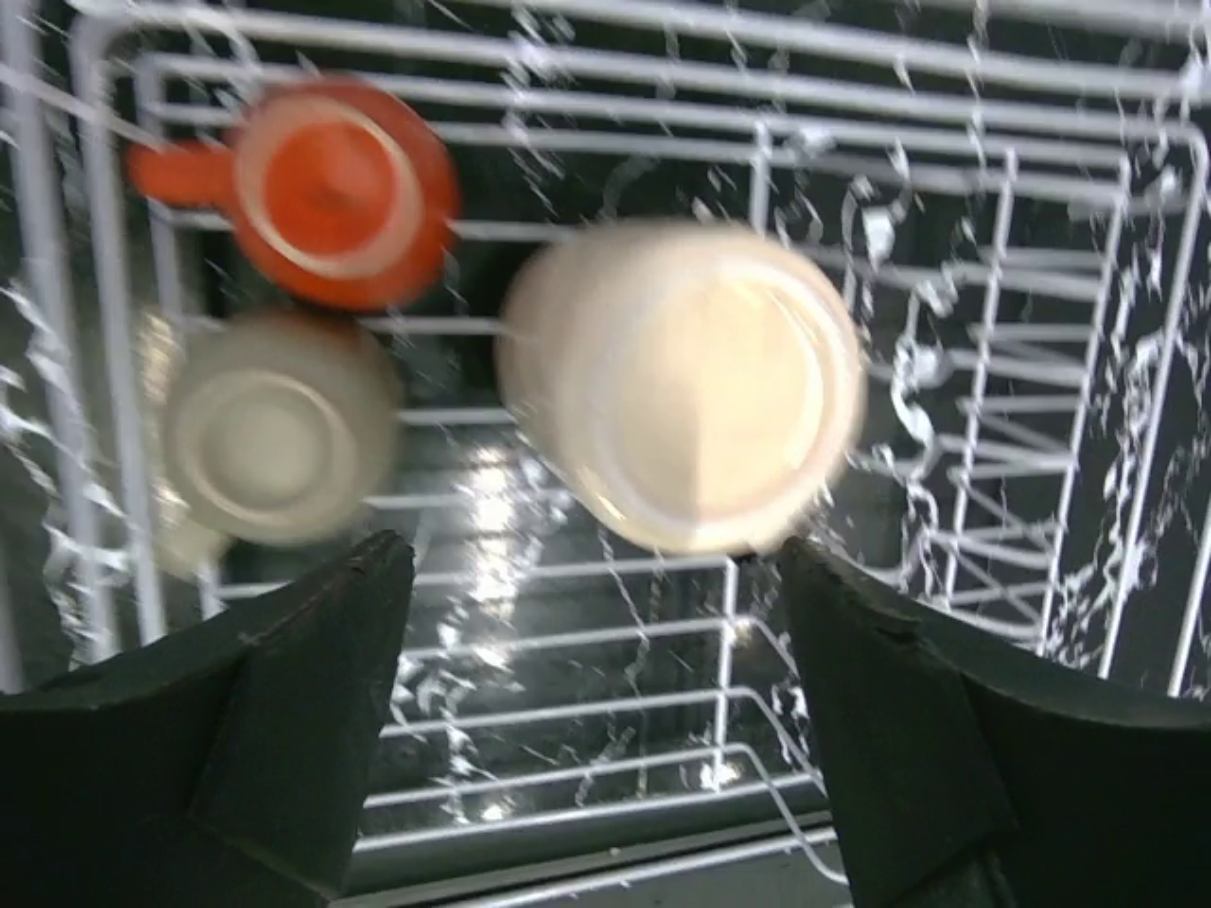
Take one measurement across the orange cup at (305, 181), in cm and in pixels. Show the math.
Real size ~ 5.3 cm
Endpoints: (252, 262), (369, 85)
Size in pixels = sqrt((369 - 252)**2 + (262 - 85)**2) = 212 px
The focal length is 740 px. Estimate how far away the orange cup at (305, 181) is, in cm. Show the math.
Depth = focal length * real size / size in pixels = 740 * 5.3 / 212 = 18.5 cm
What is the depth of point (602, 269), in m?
0.17
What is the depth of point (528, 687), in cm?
30.6
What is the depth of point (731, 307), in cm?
17.5
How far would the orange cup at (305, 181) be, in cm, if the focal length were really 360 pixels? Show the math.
Depth = focal length * real size / size in pixels = 360 * 5.3 / 212 = 9.0 cm
